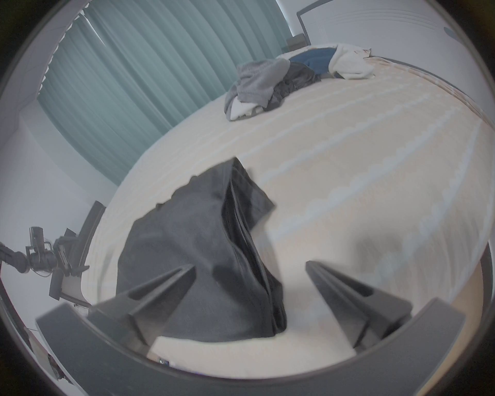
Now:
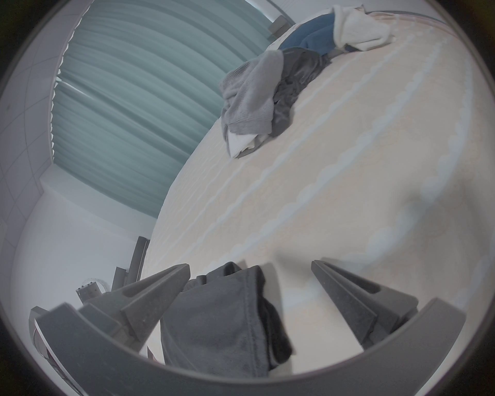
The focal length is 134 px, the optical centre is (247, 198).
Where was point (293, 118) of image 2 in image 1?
[282, 104]
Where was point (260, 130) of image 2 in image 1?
[260, 102]
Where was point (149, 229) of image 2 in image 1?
[108, 194]
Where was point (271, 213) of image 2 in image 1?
[258, 142]
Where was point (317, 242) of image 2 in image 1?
[287, 149]
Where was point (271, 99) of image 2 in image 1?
[273, 87]
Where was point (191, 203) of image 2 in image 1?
[177, 153]
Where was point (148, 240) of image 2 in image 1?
[104, 207]
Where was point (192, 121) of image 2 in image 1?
[185, 96]
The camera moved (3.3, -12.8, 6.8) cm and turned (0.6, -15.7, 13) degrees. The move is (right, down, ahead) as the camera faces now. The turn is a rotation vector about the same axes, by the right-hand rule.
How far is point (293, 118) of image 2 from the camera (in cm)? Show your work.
In image 1: (282, 104)
Lens distortion: too large to triangulate
Depth by eye ~ 20.4 cm
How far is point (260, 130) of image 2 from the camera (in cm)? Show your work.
In image 1: (260, 102)
Lens distortion: too large to triangulate
Depth by eye ~ 20.3 cm
